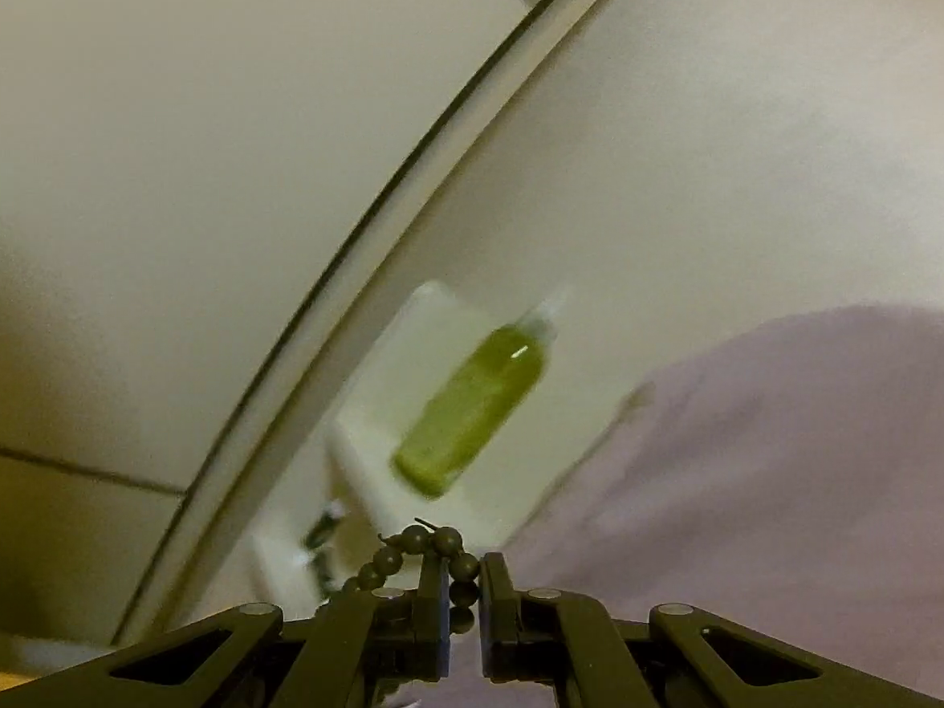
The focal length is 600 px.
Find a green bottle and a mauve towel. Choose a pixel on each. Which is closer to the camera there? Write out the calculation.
Green bottle: at (476, 414), depth ≈ 42.7 cm
Mauve towel: at (825, 494), depth ≈ 29.2 cm
Compare the depths: 29.2 < 42.7
Closer to the camera: mauve towel
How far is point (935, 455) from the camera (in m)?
0.255
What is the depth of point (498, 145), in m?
0.554
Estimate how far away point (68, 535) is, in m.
0.587
